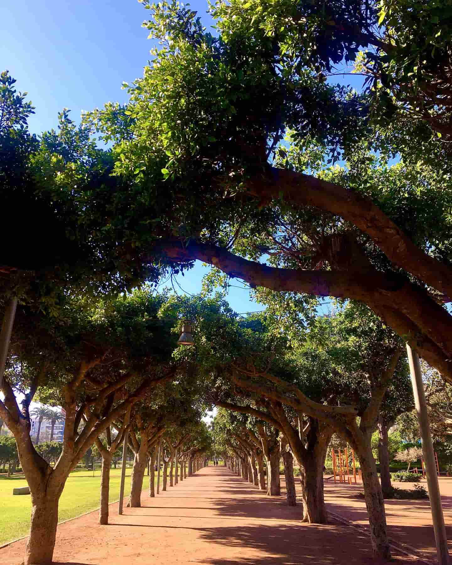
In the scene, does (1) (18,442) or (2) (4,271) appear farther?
(1) (18,442)

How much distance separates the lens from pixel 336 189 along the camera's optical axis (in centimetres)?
539

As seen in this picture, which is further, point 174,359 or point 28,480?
point 174,359

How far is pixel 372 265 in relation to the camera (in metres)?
7.04

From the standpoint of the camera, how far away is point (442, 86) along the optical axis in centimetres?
572

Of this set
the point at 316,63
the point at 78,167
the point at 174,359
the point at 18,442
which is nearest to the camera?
the point at 316,63

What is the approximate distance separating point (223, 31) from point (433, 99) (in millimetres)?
2912

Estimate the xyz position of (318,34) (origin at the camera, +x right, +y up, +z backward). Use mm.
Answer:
(1062, 2855, -4883)

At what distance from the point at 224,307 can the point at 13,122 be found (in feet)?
29.5

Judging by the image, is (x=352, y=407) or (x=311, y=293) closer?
(x=311, y=293)

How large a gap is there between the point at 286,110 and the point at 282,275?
7.55 feet

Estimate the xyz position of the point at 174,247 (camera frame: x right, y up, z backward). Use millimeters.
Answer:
(-746, 507, -6215)

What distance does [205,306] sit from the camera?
14336mm

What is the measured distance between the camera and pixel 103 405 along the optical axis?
49.0 feet

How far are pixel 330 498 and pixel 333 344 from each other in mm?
19052

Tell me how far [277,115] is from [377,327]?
8.21 meters

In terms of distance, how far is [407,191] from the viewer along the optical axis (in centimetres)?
827

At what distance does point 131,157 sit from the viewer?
5809mm

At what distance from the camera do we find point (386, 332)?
40.8ft

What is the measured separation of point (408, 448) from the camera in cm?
5581

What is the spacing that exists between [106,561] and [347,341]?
30.4ft

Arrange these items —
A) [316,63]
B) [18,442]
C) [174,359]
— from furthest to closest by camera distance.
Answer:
[174,359] > [18,442] > [316,63]

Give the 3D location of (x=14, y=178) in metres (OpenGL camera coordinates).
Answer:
(-3.46, 1.70, -6.97)
